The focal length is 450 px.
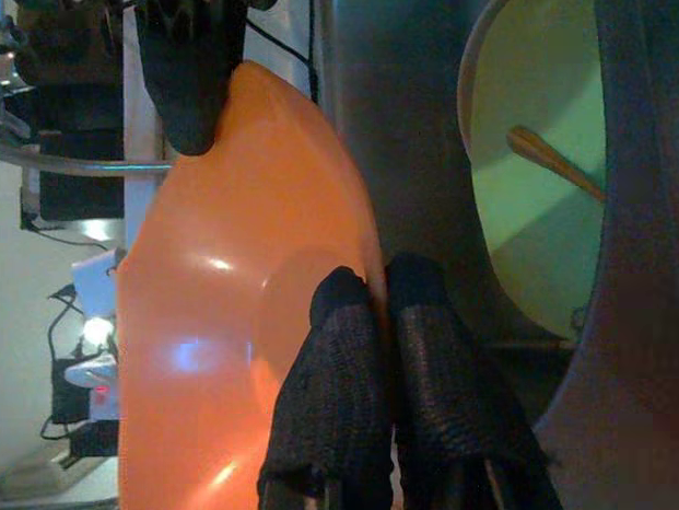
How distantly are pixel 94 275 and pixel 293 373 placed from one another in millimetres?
486

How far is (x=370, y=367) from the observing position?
2.62 inches

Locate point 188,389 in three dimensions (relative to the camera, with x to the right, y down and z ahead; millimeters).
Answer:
(-77, 68, 223)

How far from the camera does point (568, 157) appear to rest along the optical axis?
288 millimetres

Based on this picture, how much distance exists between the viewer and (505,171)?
34.1cm

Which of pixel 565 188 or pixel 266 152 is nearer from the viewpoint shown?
pixel 266 152

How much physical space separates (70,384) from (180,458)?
15.96 inches

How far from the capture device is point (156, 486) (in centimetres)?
20.2

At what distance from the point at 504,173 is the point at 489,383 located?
1.010ft

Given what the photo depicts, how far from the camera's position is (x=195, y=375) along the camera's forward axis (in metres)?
0.225

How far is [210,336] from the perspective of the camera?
0.226 metres

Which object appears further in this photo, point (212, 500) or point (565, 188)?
point (565, 188)

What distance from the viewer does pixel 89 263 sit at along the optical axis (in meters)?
0.483

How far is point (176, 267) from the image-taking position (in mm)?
228

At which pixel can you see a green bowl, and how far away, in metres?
(535, 240), 0.335 metres

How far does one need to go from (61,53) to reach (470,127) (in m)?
0.527

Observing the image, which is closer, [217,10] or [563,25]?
[217,10]

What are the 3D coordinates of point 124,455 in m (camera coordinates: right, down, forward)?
(-0.101, 0.094, 0.204)
